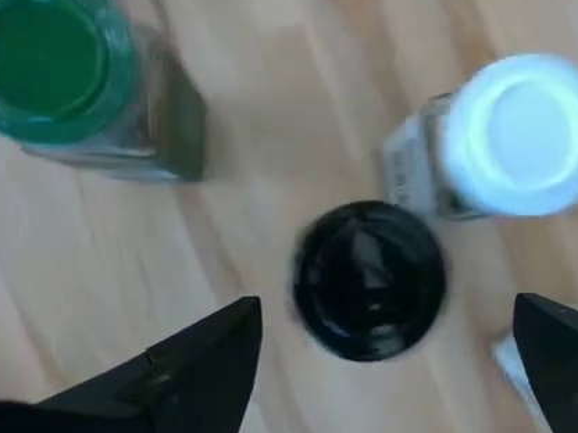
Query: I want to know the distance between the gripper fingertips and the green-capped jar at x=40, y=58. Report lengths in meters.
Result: approx. 0.104 m
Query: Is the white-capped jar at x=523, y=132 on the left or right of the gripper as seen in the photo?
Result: right
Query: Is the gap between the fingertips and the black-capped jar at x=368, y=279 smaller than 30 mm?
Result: yes
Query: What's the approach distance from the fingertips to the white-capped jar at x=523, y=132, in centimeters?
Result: approx. 2.9 cm
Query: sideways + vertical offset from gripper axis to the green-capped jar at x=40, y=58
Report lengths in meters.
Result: 0.083 m to the left, 0.059 m up
